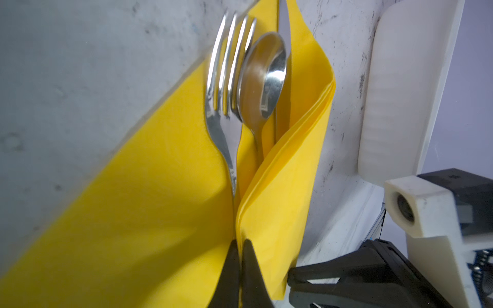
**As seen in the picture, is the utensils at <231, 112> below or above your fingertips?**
Above

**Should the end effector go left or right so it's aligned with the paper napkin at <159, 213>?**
left

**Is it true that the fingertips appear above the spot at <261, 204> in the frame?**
No

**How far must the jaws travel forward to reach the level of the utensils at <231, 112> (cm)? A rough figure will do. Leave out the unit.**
3

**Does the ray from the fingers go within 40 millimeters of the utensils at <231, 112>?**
No

